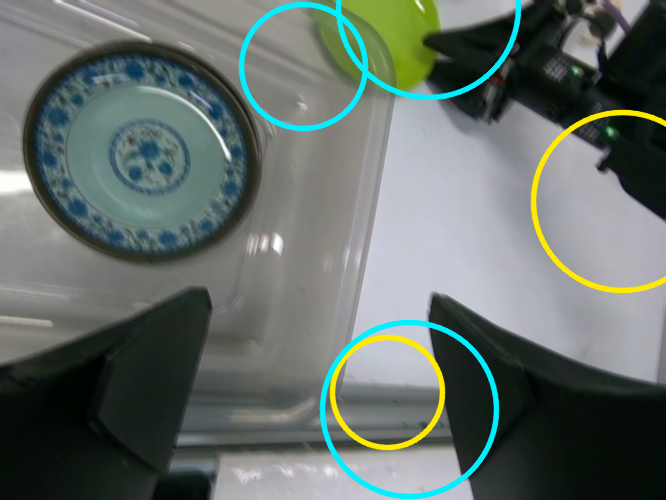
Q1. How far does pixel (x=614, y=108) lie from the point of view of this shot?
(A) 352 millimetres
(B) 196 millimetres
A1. A

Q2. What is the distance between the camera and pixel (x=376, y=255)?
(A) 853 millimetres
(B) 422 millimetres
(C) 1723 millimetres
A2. B

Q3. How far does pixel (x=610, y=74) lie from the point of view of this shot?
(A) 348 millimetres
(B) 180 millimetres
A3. A

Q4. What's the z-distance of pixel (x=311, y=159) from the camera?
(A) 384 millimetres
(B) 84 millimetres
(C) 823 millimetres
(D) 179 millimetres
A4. A

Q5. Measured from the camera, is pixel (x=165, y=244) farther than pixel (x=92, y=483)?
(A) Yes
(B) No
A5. A

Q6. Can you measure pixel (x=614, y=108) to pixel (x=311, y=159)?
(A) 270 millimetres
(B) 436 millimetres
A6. A

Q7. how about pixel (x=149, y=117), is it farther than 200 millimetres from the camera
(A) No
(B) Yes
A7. B

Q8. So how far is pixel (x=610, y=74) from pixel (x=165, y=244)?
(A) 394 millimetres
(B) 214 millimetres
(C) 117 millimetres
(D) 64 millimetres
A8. A

